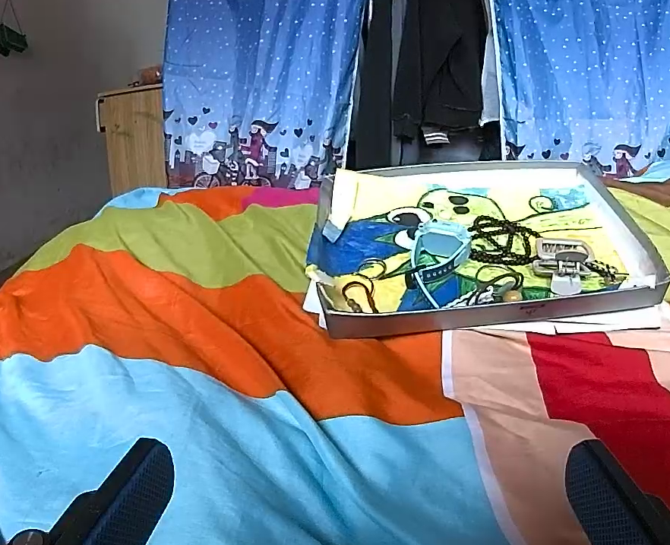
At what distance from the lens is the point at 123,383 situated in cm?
30.2

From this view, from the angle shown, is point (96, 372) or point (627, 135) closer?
point (96, 372)

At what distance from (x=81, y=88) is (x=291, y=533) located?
266.0 cm

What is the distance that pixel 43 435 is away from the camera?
0.269 m

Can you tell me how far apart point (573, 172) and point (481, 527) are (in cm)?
50.9

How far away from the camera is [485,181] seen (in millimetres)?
585

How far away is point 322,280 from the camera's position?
41.2cm

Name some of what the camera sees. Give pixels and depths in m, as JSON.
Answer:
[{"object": "bed", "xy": [226, 480], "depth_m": 0.226}]

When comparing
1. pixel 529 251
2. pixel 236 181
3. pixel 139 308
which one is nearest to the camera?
pixel 139 308

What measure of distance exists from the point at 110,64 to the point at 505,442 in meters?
2.824

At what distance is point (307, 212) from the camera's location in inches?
25.13

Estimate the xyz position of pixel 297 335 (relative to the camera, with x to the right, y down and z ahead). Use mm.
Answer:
(-32, 54, 396)

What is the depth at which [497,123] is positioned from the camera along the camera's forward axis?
4.392 ft

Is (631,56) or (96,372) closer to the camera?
(96,372)

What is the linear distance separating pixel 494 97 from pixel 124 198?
108.2 centimetres

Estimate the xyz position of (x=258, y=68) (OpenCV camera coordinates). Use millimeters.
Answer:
(-227, -593, 1256)

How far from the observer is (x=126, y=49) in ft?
7.802

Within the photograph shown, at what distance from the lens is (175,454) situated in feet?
0.790
